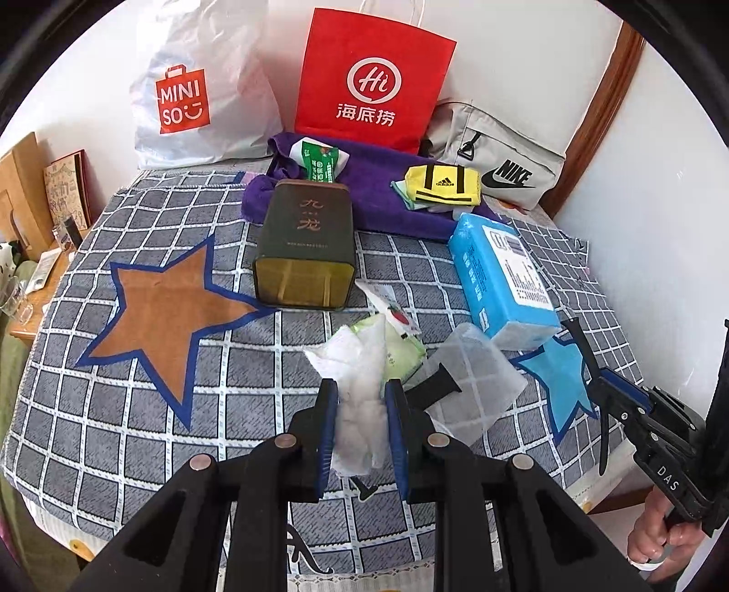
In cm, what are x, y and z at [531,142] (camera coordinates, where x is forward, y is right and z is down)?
(42.1, 36.1, -36.6)

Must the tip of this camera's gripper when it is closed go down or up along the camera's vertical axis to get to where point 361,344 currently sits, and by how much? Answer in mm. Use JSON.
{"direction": "up", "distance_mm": 21}

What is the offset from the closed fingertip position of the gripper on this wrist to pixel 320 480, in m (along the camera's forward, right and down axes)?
(-0.064, -0.010, 0.010)

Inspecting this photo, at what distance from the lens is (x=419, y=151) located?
478mm

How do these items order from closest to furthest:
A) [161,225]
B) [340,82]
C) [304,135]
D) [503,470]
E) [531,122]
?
[503,470]
[161,225]
[340,82]
[304,135]
[531,122]

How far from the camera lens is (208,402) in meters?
0.178

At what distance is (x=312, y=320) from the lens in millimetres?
240

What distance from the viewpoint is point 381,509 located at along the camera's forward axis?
164 mm

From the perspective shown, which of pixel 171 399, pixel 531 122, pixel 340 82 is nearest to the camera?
pixel 171 399

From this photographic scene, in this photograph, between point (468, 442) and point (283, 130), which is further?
point (283, 130)

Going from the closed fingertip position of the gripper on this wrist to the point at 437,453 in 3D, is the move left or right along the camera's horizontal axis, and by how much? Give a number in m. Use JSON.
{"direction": "right", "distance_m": 0.022}

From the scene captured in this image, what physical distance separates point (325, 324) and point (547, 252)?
46.3 cm

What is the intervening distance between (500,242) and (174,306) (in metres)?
0.347

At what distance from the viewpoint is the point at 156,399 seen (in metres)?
0.166

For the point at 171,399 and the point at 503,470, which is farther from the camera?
the point at 171,399

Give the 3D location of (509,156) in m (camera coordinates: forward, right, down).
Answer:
(0.428, 0.294, -0.315)

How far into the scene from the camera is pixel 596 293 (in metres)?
0.410

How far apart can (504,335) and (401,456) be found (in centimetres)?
21.2

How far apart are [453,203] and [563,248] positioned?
0.346 meters

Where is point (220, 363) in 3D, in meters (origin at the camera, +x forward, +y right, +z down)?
(0.197, -0.108, 0.036)

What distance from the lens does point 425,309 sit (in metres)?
0.280

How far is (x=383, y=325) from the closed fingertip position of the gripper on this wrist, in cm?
3.7

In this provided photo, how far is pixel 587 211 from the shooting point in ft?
1.784

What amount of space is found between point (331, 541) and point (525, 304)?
0.857ft

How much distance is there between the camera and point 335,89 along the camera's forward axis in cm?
33.1

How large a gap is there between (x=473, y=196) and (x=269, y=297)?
0.291 metres

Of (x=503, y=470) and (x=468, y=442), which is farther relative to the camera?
(x=468, y=442)
